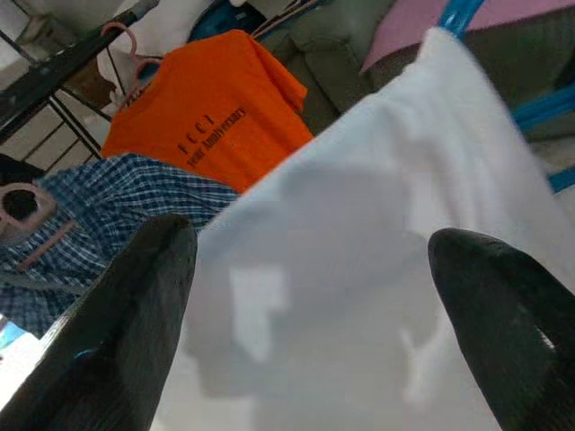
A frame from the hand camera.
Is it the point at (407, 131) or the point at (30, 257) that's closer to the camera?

The point at (407, 131).

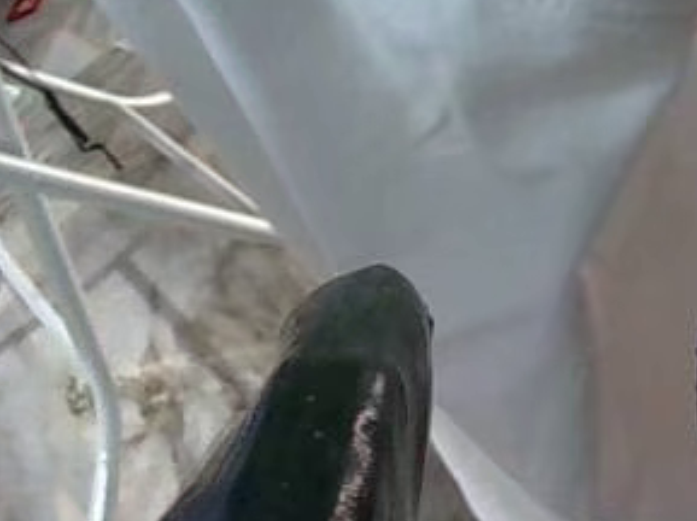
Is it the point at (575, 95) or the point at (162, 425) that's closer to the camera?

The point at (575, 95).

